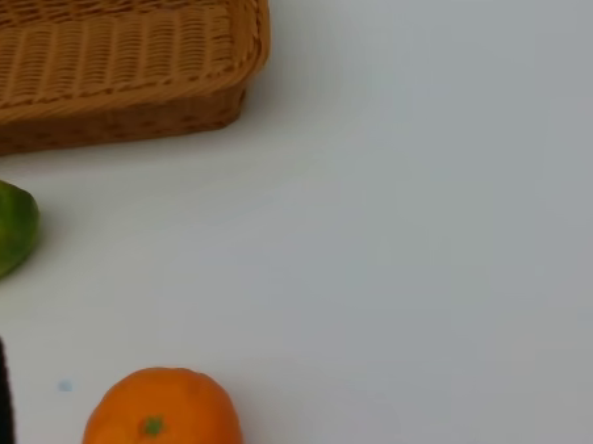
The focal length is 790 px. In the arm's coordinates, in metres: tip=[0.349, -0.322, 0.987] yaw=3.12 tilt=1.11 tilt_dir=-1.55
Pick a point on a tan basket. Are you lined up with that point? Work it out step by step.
Tan basket: at (61, 126)
Going straight down, the gripper lands: below the image
Offset right in the image: about -0.167 m
Offset up in the image: about 0.297 m
Image right, in the arm's axes = (cos(yaw), sin(yaw)) = (cos(3.12), sin(3.12)) = (-1.000, 0.022)
Image up, in the arm's axes = (-sin(yaw), cos(yaw)) = (-0.022, -1.000)
Move = offset right * image right + offset up * image up = -0.167 * (-1.000, 0.022) + 0.297 * (-0.022, -1.000) = (0.160, -0.301) m
Goal = tip + move = (0.349, -0.322) + (0.160, -0.301) = (0.509, -0.623) m
Distance to move = sqrt(0.160^2 + (-0.301)^2) = 0.341 m
Lined up (within 0.02 m)? 0.341 >= 0.02, so no
